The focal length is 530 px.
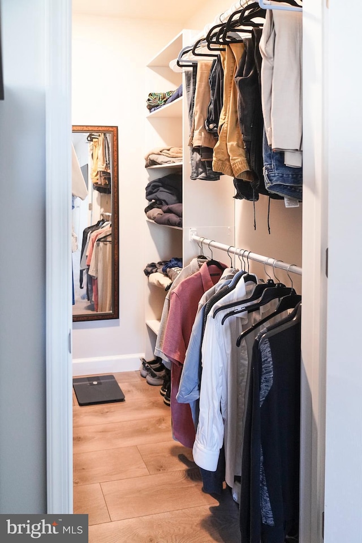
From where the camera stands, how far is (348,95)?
1554 mm

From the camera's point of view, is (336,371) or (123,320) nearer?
(336,371)

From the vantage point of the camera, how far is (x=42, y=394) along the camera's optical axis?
59.6 inches

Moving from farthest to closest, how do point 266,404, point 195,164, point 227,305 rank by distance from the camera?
point 195,164 > point 227,305 > point 266,404

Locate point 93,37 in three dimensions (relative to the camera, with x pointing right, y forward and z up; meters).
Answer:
(-0.62, 3.77, 1.65)

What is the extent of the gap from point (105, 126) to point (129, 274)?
1.10 meters

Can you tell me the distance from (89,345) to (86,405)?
676 millimetres

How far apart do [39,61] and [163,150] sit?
222 centimetres

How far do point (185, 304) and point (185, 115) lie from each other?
1.12 m

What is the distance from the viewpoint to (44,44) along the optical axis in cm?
142

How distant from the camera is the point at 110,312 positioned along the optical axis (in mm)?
4055

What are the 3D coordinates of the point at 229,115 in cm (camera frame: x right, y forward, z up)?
(20, 215, 63)

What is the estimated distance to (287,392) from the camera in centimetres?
185

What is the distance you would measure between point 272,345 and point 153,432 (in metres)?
1.47

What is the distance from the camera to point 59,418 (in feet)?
4.93

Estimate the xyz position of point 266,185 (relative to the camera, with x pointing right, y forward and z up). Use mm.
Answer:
(306, 1907, 306)

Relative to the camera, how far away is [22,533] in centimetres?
146

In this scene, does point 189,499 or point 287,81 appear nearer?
point 287,81

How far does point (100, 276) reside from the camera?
402cm

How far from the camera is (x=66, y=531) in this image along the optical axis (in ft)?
4.93

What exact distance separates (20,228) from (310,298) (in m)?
0.93

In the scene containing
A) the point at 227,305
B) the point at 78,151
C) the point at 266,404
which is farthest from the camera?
the point at 78,151
